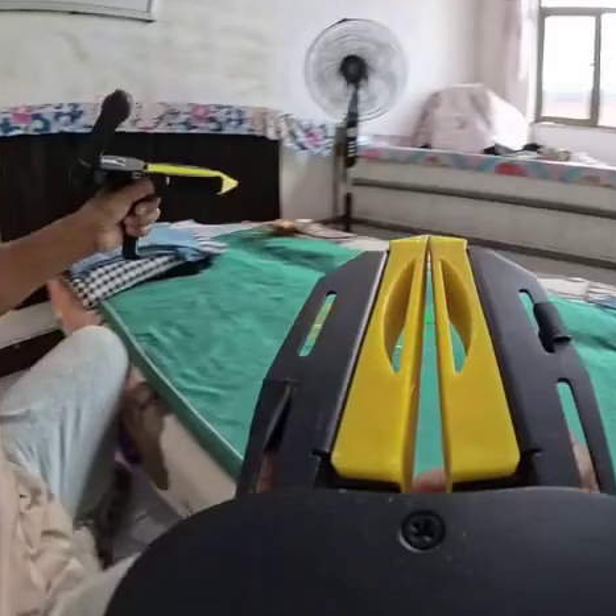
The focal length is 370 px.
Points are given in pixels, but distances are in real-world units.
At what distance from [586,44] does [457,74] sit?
1.53 metres

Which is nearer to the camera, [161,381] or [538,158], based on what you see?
[161,381]

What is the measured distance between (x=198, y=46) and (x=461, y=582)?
2219 millimetres

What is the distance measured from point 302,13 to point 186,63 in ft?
2.94

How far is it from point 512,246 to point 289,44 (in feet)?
5.98

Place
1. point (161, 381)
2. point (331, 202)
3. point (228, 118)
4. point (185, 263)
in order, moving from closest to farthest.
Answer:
point (161, 381) < point (185, 263) < point (228, 118) < point (331, 202)

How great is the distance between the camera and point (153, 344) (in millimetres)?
773

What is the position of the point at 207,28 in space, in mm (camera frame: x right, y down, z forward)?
(-653, -1420, 1656)

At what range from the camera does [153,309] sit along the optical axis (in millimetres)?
927

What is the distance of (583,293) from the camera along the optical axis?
0.85m

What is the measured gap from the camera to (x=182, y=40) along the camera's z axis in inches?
63.20

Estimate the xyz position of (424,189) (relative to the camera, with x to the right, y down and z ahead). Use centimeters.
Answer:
(65.6, -69.2, 200.8)

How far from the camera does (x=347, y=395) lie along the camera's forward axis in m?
0.08

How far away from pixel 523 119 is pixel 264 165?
272.8 cm

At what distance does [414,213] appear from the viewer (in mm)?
2110

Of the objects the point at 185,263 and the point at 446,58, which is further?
the point at 446,58

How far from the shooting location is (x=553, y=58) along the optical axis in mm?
2762

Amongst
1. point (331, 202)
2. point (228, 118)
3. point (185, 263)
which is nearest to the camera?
point (185, 263)

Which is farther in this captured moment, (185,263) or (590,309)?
(185,263)

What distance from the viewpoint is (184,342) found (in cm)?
78.3

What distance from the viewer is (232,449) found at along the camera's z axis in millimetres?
516

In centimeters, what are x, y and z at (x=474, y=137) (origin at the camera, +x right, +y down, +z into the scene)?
(126.9, -135.9, 252.4)

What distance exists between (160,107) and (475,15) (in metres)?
3.67
